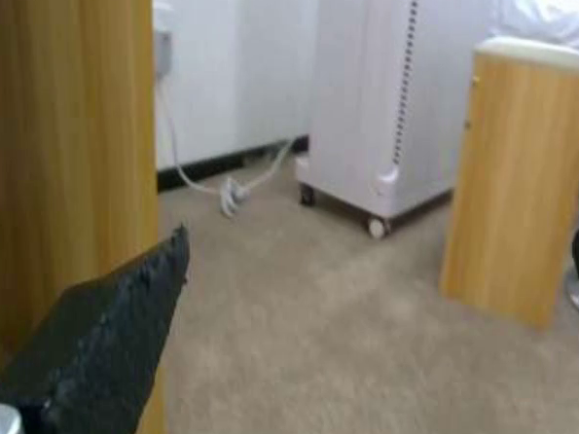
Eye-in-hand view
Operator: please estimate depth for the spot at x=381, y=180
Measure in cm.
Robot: 121cm
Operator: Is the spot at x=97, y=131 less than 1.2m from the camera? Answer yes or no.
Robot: yes
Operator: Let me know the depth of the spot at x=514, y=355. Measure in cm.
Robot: 85cm
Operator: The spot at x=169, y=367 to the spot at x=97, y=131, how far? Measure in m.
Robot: 0.34m
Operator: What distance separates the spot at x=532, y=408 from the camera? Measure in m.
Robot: 0.73m
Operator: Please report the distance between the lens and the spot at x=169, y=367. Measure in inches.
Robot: 30in
